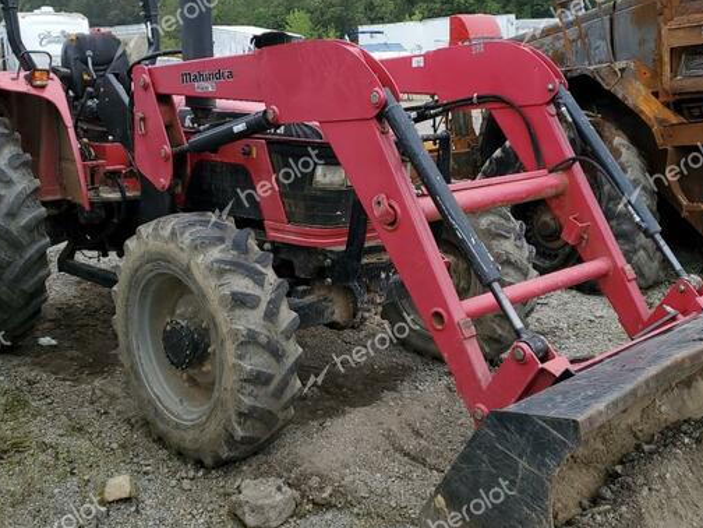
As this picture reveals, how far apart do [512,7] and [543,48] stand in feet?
119

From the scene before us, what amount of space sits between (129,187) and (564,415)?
9.71 feet

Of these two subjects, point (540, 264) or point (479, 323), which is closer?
point (479, 323)

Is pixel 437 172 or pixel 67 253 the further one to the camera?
pixel 67 253

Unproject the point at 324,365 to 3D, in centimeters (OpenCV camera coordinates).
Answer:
(-14, 53, 455)

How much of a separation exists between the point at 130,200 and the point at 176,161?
0.59m

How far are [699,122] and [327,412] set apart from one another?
339 centimetres

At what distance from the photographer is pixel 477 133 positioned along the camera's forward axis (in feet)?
25.0

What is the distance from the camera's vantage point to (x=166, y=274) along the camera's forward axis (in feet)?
11.5

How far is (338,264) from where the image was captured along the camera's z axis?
375 cm

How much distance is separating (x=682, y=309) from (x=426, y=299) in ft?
3.49

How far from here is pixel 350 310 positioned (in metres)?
3.86

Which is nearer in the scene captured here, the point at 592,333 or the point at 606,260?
the point at 606,260

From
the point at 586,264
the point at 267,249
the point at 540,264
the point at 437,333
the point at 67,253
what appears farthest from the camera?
the point at 540,264

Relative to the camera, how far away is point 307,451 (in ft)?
11.4

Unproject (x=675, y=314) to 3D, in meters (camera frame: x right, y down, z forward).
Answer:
(1.22, 0.19, 3.20)

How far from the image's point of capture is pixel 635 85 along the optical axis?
5.91 metres

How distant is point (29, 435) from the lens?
149 inches

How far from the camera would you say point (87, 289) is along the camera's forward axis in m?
6.17

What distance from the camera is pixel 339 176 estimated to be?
12.2ft

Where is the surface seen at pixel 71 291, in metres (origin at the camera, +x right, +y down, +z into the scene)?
(-1.98, 0.19, 6.11)

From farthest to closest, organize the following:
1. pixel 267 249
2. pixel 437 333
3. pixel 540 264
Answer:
pixel 540 264 > pixel 267 249 > pixel 437 333

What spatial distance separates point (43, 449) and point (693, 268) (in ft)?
15.9
